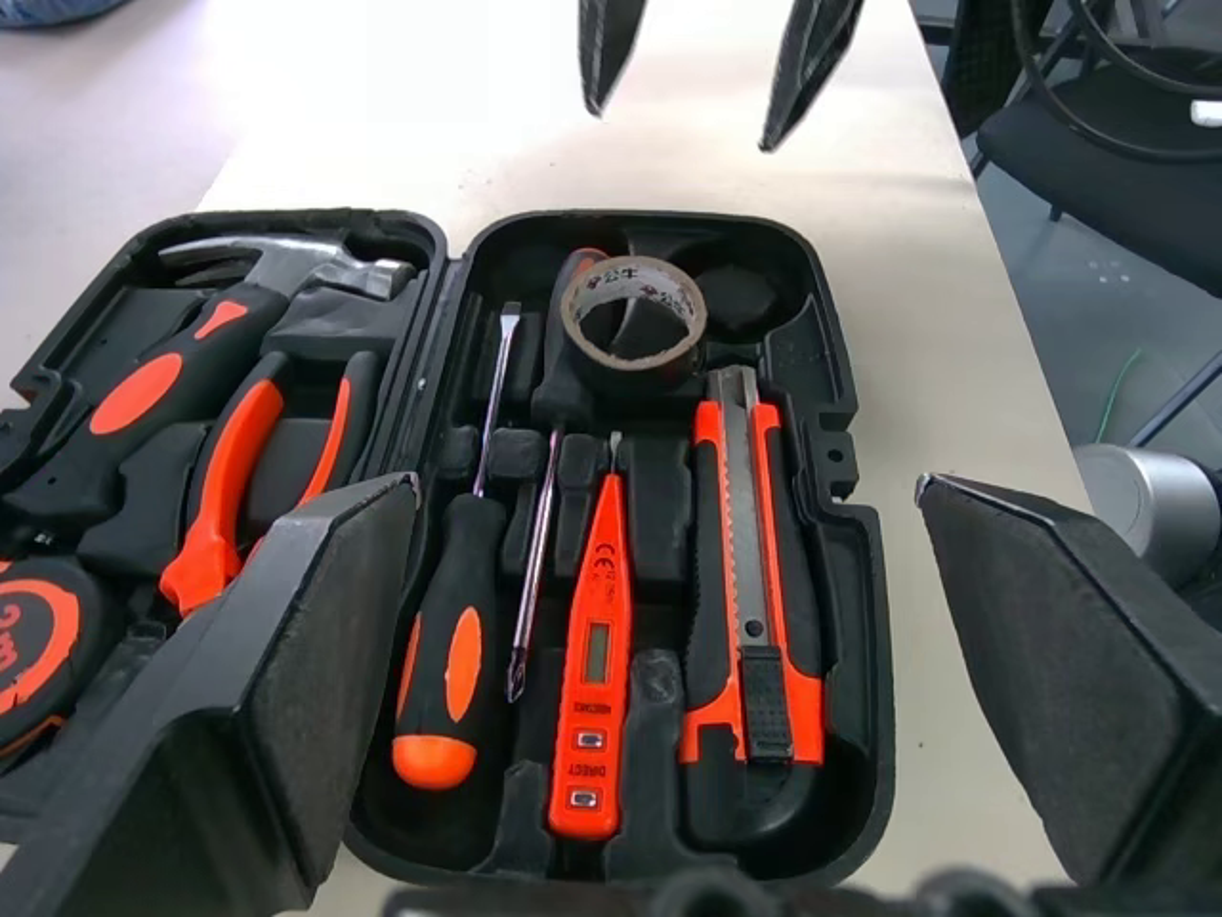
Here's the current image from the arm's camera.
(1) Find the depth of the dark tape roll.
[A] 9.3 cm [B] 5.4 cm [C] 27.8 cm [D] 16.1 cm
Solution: [C]
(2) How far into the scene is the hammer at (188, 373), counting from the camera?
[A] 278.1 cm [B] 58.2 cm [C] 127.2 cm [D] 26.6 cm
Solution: [D]
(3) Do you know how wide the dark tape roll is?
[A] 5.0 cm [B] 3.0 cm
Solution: [A]
